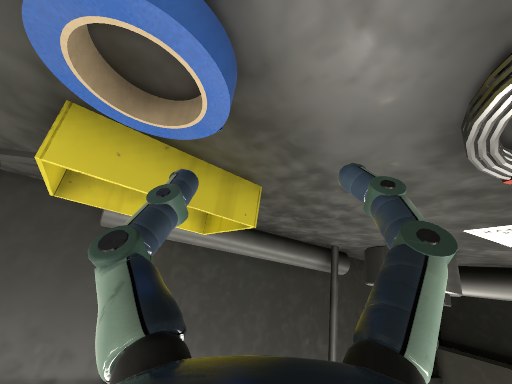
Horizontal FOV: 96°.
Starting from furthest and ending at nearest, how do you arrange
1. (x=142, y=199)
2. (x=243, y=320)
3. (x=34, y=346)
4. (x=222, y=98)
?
1. (x=243, y=320)
2. (x=34, y=346)
3. (x=142, y=199)
4. (x=222, y=98)

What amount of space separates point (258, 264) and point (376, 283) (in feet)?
2.029

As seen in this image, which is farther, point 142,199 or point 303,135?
point 142,199

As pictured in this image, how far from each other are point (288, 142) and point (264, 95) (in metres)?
0.061

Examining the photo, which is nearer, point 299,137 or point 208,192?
point 299,137

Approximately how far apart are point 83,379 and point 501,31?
678 mm

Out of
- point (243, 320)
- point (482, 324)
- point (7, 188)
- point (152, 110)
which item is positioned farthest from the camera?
point (482, 324)

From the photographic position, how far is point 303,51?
0.133m

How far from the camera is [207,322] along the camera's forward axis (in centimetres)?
54.3

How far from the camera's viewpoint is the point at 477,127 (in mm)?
144

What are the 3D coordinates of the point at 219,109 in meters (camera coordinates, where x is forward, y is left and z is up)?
(0.152, 0.024, 0.054)

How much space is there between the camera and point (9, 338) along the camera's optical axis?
0.393m

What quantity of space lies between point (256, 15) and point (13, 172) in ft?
1.890

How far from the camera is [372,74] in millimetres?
140

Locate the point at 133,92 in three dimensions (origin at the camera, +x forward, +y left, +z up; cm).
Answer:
(17.8, 9.4, 7.7)

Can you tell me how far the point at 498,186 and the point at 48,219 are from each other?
699mm

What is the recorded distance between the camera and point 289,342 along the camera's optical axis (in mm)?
625

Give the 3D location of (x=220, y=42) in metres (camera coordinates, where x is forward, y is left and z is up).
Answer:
(0.124, 0.019, 0.080)

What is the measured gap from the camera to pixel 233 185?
29.9 centimetres

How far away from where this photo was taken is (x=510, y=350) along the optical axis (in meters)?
0.758

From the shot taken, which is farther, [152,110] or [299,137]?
[299,137]

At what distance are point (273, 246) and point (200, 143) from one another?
1.311 feet

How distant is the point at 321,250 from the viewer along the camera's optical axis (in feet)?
2.150
